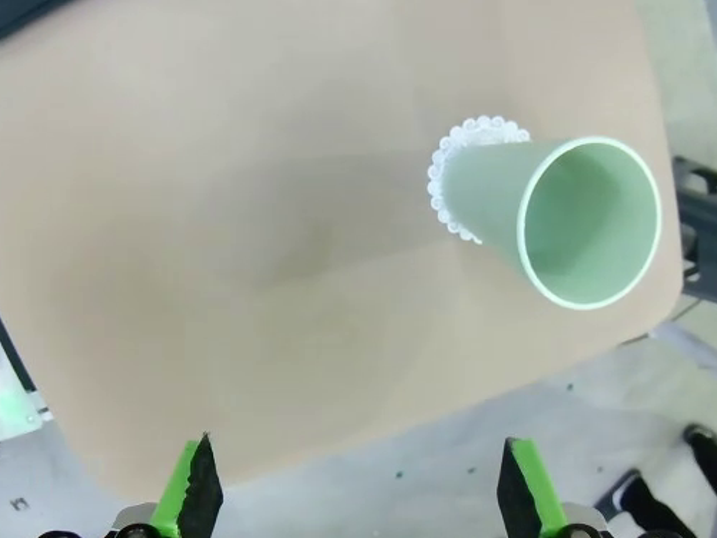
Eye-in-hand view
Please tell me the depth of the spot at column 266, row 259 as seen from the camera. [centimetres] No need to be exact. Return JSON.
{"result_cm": 38}
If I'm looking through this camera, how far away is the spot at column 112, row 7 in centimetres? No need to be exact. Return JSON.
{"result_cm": 32}
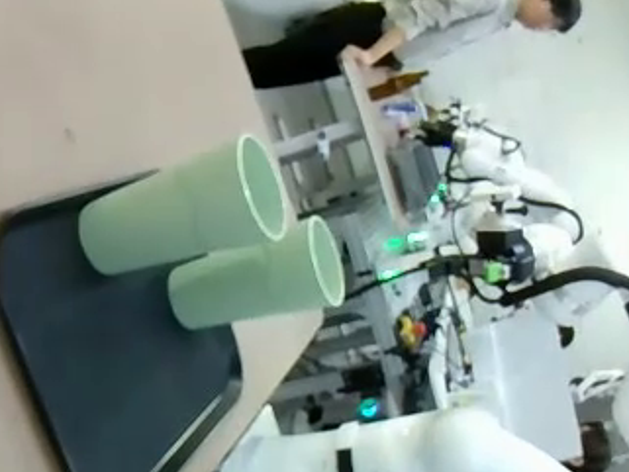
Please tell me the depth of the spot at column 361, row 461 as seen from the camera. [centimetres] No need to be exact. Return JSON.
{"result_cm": 100}
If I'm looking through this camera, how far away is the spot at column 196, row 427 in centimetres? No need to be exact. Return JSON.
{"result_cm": 67}
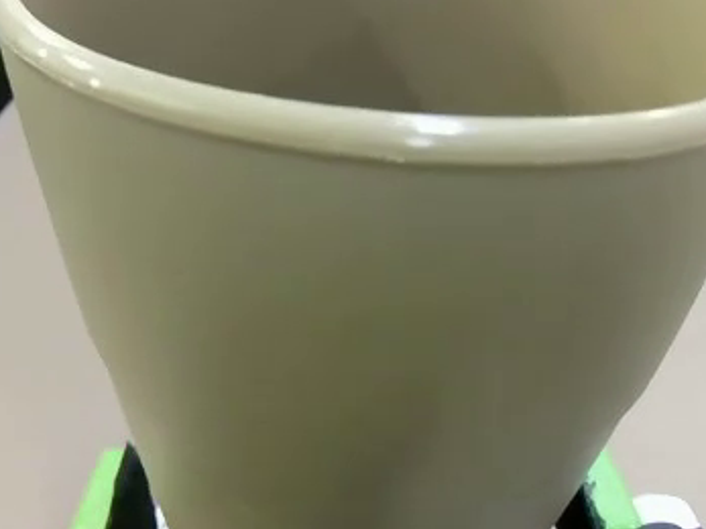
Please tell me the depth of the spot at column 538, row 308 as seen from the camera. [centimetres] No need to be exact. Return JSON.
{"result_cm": 6}
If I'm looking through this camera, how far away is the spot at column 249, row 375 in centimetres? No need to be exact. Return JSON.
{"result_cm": 6}
